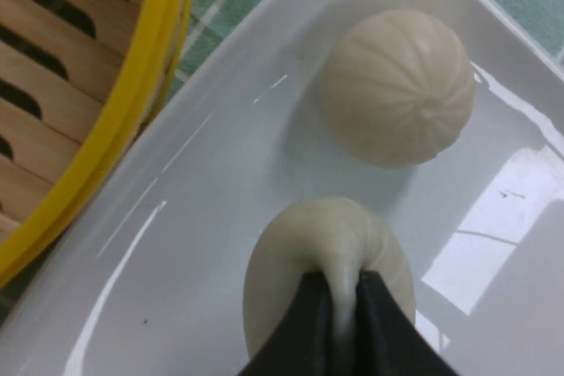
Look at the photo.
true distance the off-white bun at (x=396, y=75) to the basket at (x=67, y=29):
9.5 cm
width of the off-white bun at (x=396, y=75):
5.0 cm
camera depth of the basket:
14.7 cm
